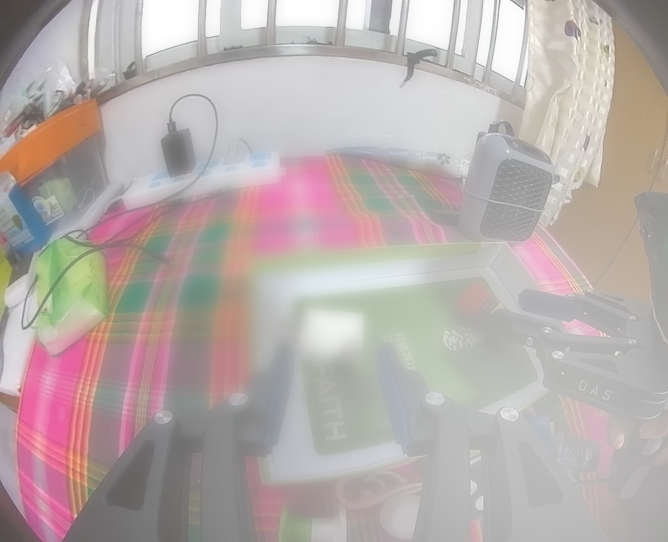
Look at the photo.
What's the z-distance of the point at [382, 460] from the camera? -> about 12.2 cm
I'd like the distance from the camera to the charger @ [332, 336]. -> about 15.5 cm
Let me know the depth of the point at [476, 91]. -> about 45.1 cm
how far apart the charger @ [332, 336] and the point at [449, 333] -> about 9.5 cm
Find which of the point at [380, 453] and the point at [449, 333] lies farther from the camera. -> the point at [449, 333]
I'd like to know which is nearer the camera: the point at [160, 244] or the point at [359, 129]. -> the point at [160, 244]
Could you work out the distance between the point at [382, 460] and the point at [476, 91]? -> about 77.0 cm
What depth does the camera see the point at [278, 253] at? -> about 23.6 cm
